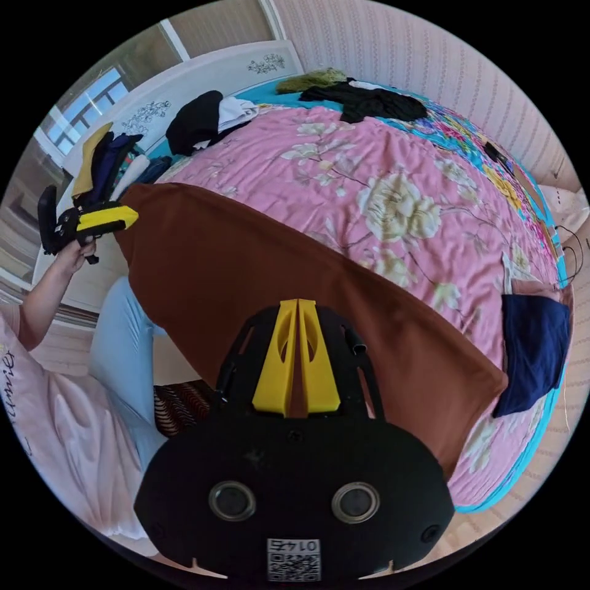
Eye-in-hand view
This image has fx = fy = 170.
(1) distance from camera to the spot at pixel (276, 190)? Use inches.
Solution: Approximately 11.7 in.
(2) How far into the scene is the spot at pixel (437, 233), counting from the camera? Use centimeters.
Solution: Roughly 22.1 cm.
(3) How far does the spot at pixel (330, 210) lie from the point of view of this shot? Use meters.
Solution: It's 0.270 m away.
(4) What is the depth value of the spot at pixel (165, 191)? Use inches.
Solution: Roughly 13.5 in.
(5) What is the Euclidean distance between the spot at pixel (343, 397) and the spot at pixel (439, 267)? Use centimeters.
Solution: About 26.5 cm.
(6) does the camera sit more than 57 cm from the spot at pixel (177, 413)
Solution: no
